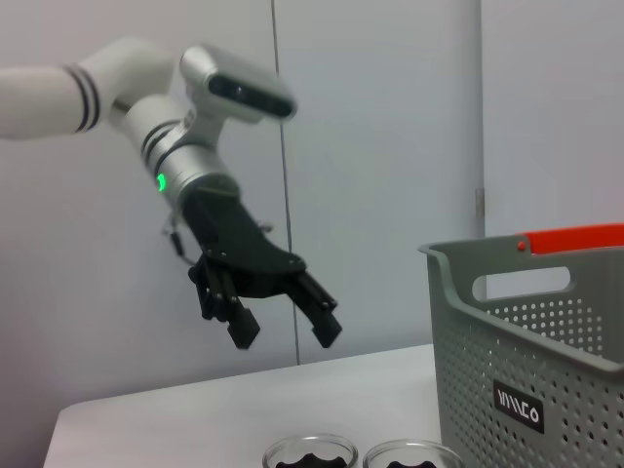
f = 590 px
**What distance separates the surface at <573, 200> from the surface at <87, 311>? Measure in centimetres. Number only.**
62.7

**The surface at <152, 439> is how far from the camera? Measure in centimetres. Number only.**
64.2

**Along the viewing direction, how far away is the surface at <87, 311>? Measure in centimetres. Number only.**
77.6

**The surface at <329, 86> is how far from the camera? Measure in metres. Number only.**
0.829

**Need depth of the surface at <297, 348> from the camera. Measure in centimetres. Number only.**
87.2

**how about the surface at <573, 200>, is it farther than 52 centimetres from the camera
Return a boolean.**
True

